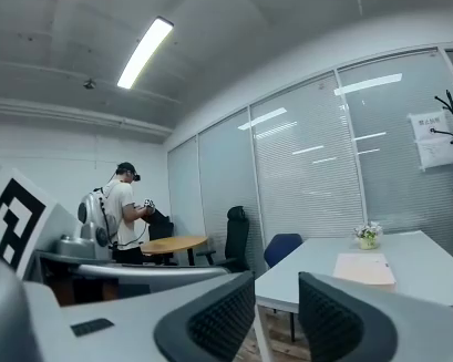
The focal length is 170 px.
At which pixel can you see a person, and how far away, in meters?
(124, 217), 1.517 meters

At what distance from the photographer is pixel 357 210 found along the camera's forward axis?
1066 millimetres

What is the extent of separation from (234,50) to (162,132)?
6.639 feet

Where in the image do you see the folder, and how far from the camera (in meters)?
[363, 268], 0.467 meters

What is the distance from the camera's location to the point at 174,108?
355.3 cm

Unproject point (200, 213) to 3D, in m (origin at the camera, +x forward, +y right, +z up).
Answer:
(2.604, -0.416, -0.486)

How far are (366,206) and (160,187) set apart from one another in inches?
134.57

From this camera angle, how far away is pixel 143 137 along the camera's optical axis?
11.549 ft

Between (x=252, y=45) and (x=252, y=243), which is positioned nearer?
(x=252, y=243)

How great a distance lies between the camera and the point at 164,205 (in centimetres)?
337.3

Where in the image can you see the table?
(429, 272)

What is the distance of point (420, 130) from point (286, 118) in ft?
4.095

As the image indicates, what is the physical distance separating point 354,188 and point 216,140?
186.4cm

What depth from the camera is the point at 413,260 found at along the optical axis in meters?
0.409

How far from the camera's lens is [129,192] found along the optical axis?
5.147 feet

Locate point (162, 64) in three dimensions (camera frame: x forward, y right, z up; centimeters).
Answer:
(273.0, -124.1, 203.4)

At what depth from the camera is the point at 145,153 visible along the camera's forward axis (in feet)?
11.376

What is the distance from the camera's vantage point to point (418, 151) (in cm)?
71.5

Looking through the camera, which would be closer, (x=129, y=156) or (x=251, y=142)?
(x=251, y=142)
